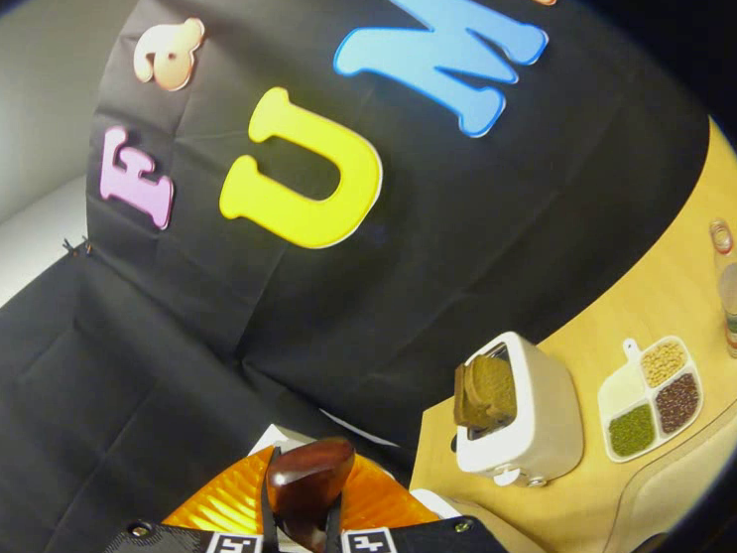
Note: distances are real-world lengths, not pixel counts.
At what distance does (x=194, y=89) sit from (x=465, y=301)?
79.7 cm

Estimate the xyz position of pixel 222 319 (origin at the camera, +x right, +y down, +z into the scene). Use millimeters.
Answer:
(-402, 131, 813)

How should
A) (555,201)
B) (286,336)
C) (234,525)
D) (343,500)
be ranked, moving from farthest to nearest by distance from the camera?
(286,336) → (555,201) → (343,500) → (234,525)

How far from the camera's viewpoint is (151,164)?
650mm

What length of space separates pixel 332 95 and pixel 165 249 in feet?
2.093

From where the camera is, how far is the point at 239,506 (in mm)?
69

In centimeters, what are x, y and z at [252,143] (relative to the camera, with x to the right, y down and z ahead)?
(-22.1, -32.0, 57.8)

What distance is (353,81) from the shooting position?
0.475 m

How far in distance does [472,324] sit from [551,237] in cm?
27.3

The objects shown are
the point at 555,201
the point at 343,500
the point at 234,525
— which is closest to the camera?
the point at 234,525

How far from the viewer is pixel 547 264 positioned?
559mm

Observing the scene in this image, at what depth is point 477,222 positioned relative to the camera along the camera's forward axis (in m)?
0.564

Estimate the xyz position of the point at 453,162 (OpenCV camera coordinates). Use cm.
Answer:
(15.8, -22.6, 51.7)

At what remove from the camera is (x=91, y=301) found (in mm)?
801

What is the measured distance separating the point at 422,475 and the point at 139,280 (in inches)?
38.98

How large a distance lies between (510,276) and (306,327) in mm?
512

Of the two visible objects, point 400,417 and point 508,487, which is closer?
point 508,487

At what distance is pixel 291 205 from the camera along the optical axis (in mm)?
628

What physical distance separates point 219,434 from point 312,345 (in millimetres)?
539

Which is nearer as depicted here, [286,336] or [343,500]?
[343,500]

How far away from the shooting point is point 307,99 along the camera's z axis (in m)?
0.509

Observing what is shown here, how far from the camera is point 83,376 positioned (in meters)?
0.740

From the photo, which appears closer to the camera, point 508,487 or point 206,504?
point 206,504
